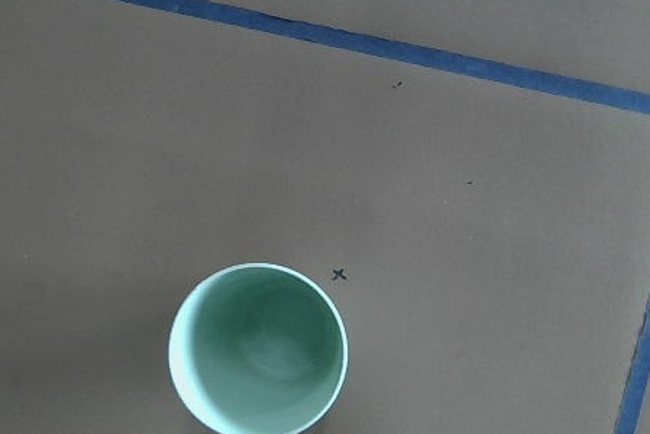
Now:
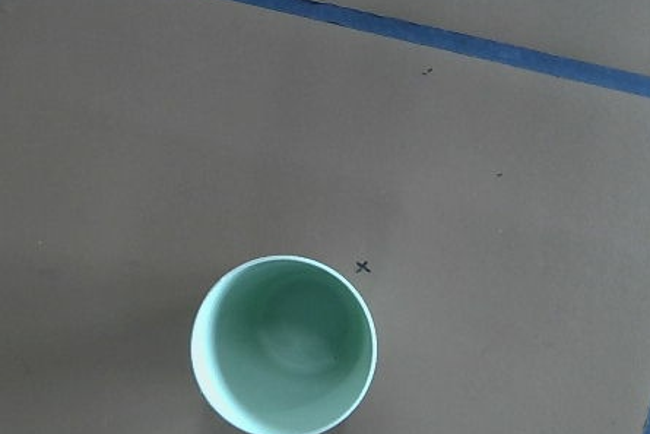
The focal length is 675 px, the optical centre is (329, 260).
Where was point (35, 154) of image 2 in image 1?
[20, 170]
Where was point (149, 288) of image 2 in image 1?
[132, 299]
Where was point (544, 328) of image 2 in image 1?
[515, 330]
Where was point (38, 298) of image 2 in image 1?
[24, 311]
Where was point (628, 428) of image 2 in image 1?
[600, 427]
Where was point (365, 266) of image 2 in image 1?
[341, 274]
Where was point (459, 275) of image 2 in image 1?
[432, 281]
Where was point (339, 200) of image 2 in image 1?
[315, 210]
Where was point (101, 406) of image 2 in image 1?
[86, 416]
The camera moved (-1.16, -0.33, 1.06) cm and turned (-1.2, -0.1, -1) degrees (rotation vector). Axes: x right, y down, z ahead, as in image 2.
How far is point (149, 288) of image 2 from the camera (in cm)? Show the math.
In image 1: (132, 299)
Lens distortion: small
Corrected for the turn = (132, 299) rotated by (1.2, 0.1, 1) degrees = (133, 281)
Shift in x = 133 - 149 = -16 px
Pixels from centre = 133 - 329 = -196 px
Depth = (focal length * move right - pixels from centre * move ahead) / shift = (675 * (-1.16) - (-196) * 1.06) / (-16) = (-783 - (-207.76)) / (-16) = -575.24 / (-16) = 36.0 cm
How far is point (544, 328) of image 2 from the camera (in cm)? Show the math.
In image 1: (515, 330)
Lens distortion: small
Corrected for the turn = (515, 330) rotated by (1.2, 0.1, 1) degrees = (515, 319)
Shift in x = 515 - 544 = -29 px
Pixels from centre = 515 - 329 = 186 px
Depth = (focal length * move right - pixels from centre * move ahead) / shift = (675 * (-1.16) - 186 * 1.06) / (-29) = (-783 - 197.16) / (-29) = -980.16 / (-29) = 33.8 cm
